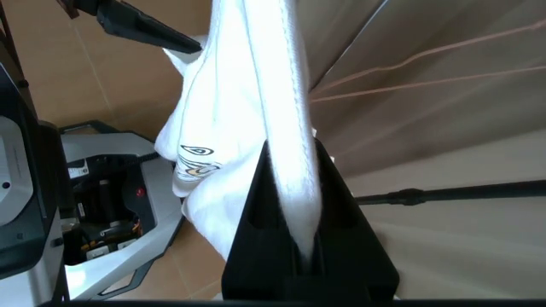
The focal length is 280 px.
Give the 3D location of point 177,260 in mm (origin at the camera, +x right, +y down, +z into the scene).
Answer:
(-395, 463, 1175)

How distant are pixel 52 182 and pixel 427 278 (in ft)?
3.47

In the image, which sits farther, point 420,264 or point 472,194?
point 420,264

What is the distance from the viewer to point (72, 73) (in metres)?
1.12

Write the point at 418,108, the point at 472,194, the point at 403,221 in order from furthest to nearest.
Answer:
the point at 403,221 → the point at 418,108 → the point at 472,194

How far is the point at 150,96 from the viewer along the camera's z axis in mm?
1173

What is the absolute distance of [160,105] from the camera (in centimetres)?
117.9

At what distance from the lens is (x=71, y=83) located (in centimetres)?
110.9

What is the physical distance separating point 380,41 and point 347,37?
0.407 ft

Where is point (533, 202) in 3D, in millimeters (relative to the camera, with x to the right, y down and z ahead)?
(509, 96, 519)

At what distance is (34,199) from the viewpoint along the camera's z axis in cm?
33.8

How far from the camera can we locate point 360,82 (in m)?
0.90

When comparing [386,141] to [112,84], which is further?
[112,84]

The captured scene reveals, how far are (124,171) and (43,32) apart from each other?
72.6 cm

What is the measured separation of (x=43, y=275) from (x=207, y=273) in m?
0.96

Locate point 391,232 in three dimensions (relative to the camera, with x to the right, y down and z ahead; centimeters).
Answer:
(45.6, 29.9, 102.5)

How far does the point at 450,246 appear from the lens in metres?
0.76

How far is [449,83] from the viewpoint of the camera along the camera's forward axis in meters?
0.60

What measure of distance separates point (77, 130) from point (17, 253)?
0.76m

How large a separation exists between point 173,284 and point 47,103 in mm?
893

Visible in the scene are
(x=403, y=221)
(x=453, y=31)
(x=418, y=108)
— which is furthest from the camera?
(x=403, y=221)

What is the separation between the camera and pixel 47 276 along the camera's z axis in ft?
1.02

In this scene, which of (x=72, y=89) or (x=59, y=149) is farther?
(x=72, y=89)
